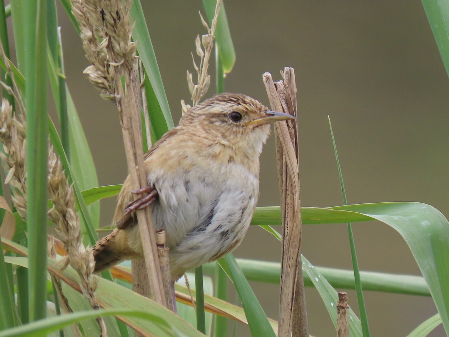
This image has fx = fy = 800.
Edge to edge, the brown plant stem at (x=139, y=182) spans 0.004m.
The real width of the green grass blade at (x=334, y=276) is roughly 0.008m.
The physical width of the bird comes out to 0.051m.
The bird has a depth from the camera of 0.326m.
